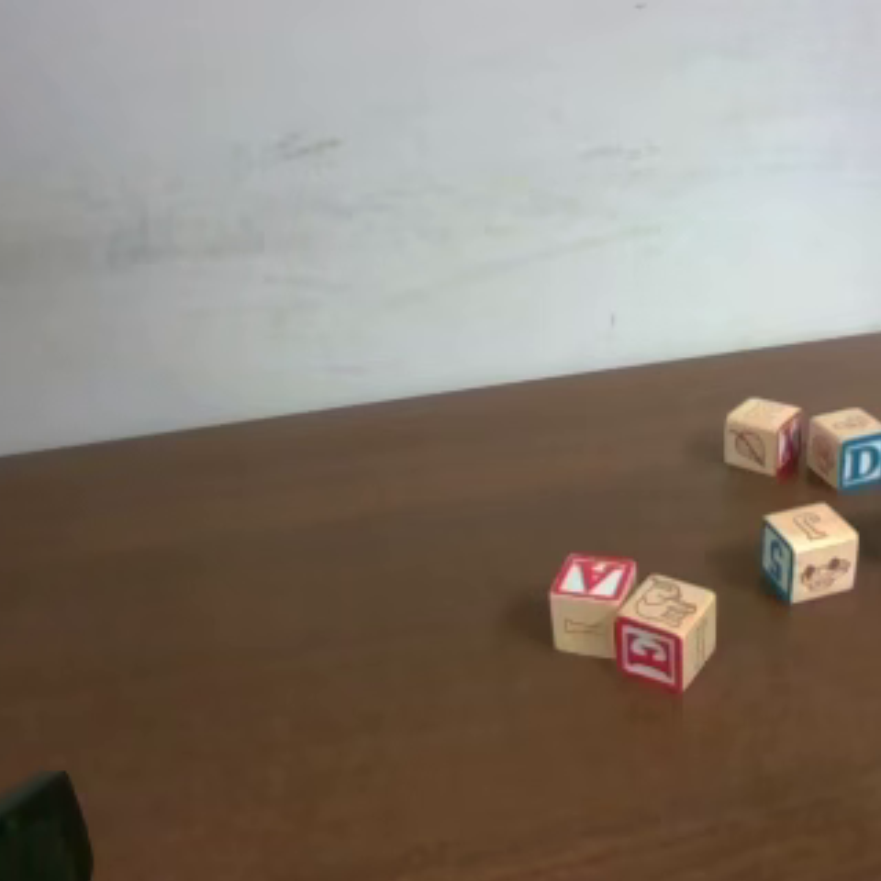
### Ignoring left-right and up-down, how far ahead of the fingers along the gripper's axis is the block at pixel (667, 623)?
21.3 cm

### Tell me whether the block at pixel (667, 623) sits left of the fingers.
no

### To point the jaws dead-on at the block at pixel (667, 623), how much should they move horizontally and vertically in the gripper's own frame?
right 5.2 cm, down 12.0 cm

